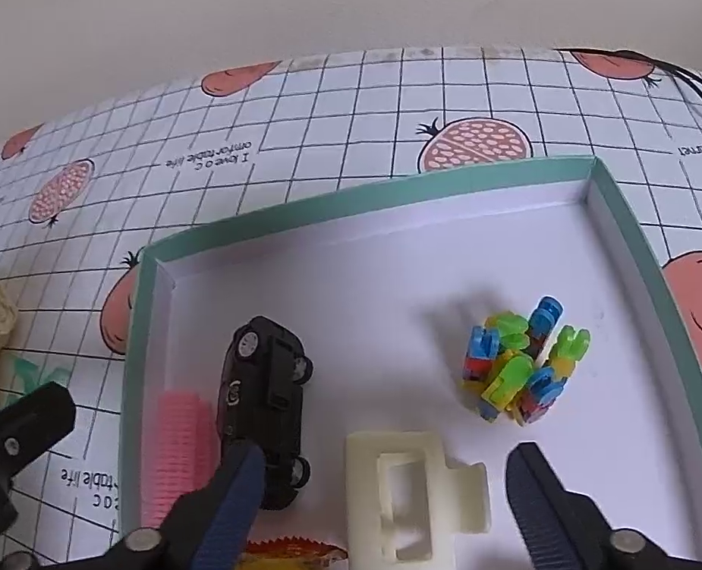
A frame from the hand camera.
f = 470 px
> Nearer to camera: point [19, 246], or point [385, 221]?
Point [385, 221], it seems.
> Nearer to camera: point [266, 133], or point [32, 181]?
Point [266, 133], it seems.
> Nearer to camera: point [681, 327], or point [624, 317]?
Point [681, 327], it seems.
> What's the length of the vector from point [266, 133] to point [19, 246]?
About 224 millimeters, straight-line.
